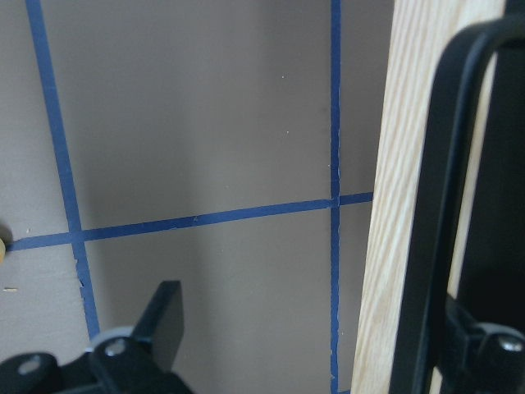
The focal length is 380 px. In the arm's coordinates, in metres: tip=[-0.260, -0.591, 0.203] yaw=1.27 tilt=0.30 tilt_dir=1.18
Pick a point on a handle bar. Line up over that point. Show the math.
Handle bar: at (448, 213)
Going straight down, the gripper lands at: (221, 190)
Offset right in the image ≈ 0.026 m
Offset up in the image ≈ 0.044 m, after correcting for the viewing angle (in raw pixels, the point is below the landing spot)
Image right, in the arm's axes = (cos(yaw), sin(yaw)) = (cos(1.27), sin(1.27)) = (0.296, 0.955)
Image up, in the arm's axes = (-sin(yaw), cos(yaw)) = (-0.955, 0.296)
Move = offset right × image right + offset up × image up = 0.026 × (0.296, 0.955) + 0.044 × (-0.955, 0.296) = (-0.034, 0.038) m
Target = tip + move = (-0.260, -0.591) + (-0.034, 0.038) = (-0.294, -0.553) m
Length of the move = √((-0.034)² + 0.038²) = 0.051 m
Lined up already (within 0.02 m)? 0.051 ≥ 0.02, so no
